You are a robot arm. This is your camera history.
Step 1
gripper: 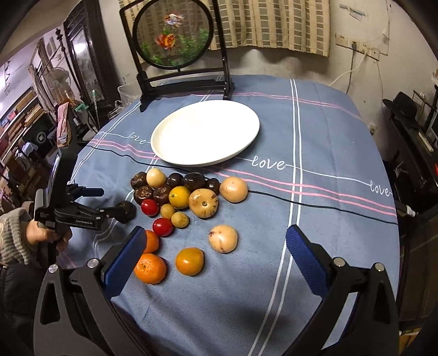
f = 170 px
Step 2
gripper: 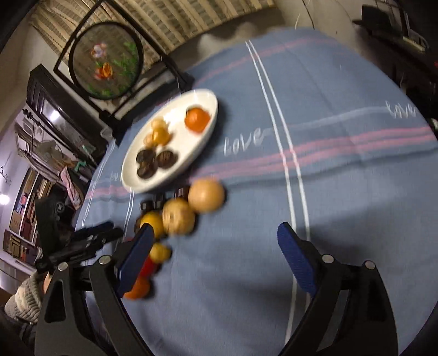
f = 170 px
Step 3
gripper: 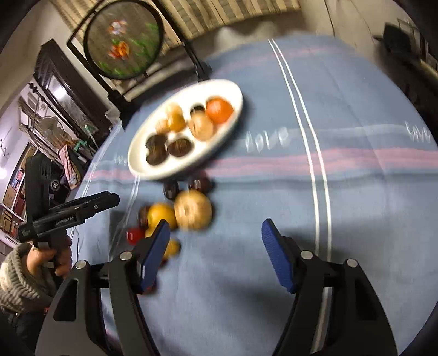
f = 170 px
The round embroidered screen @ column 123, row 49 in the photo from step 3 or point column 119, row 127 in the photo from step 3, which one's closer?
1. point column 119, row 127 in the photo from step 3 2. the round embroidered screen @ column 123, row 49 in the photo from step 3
2.
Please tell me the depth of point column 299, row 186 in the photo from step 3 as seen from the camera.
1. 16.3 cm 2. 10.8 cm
1.
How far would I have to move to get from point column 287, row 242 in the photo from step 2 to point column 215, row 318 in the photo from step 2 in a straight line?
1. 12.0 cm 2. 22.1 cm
1.
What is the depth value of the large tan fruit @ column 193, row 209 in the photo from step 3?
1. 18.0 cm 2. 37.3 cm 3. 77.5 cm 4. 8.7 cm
1.
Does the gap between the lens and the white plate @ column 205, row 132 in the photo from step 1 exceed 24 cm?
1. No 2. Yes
2.
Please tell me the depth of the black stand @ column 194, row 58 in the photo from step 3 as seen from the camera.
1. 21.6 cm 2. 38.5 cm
2.
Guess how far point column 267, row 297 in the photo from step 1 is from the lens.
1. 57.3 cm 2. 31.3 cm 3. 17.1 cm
3.
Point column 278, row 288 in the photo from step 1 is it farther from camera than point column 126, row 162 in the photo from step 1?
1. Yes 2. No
2.
